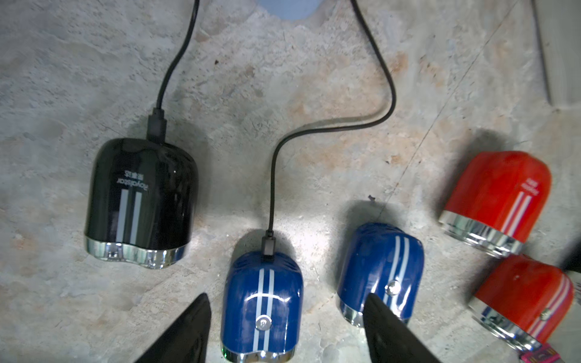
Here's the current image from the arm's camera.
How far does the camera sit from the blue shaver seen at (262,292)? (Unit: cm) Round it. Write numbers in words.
Thirteen centimetres

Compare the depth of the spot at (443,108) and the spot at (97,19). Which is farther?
The spot at (443,108)

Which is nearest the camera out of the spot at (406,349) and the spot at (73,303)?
The spot at (406,349)

